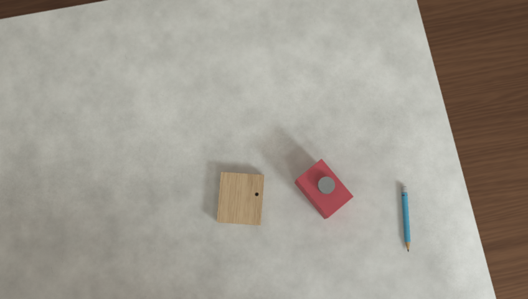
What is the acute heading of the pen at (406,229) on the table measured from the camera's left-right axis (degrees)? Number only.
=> 89
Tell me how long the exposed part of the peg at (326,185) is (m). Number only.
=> 0.012
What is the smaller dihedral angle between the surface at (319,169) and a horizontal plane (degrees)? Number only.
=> 0
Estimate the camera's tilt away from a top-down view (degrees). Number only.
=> 10
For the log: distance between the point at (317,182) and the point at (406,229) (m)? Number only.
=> 0.176
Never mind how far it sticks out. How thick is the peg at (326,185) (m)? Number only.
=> 0.027
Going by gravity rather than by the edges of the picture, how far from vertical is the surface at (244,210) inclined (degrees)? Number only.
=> 90
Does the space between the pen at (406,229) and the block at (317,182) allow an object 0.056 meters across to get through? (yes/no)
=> yes
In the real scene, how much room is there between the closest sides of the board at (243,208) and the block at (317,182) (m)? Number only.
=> 0.053
